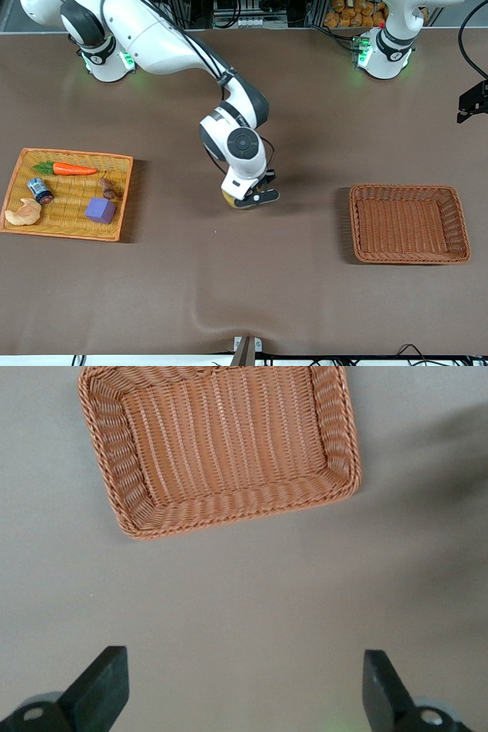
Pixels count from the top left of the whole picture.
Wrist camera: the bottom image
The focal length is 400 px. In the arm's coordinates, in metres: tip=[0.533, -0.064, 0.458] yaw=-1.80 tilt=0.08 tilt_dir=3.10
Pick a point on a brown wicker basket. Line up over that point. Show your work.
Brown wicker basket: pixel (348, 423)
Where the gripper would land: (260, 516)
Offset right in the picture ≈ 0.121 m
Offset up in the picture ≈ 0.124 m
Picture right, in the arm's axes = (cos(yaw), sin(yaw)) = (cos(-1.80), sin(-1.80)) = (-0.227, -0.974)
Picture up, in the arm's axes = (-sin(yaw), cos(yaw)) = (0.974, -0.227)
Move = offset right * picture right + offset up * picture up = 0.121 * (-0.227, -0.974) + 0.124 * (0.974, -0.227) = (0.093, -0.146) m
Goal = tip + move = (0.533, -0.064) + (0.093, -0.146) = (0.626, -0.210) m
Distance to move = sqrt(0.093^2 + (-0.146)^2) = 0.173 m
Lined up already (within 0.02 m)? 0.173 >= 0.02, so no
